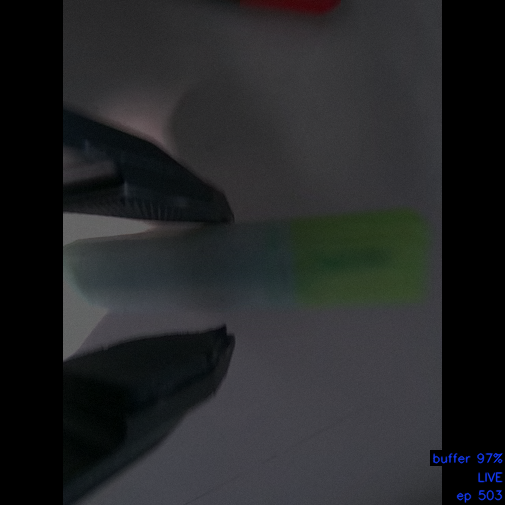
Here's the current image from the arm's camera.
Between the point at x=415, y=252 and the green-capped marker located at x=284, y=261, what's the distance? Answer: ~1.4 inches
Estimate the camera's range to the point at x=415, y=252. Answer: ~3.4 inches
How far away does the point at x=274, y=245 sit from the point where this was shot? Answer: ~3.5 inches
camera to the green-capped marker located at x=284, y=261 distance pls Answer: ~3.4 inches
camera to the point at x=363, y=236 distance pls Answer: ~3.3 inches
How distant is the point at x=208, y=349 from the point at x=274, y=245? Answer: ~1.3 inches
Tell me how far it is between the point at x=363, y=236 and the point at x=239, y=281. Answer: ~1.5 inches
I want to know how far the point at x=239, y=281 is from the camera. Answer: ~3.6 inches
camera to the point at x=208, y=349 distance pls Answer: ~3.0 inches
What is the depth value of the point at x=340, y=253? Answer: ~3.3 inches
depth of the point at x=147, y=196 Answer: ~2.4 inches
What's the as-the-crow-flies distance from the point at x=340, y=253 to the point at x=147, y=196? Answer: ~2.0 inches
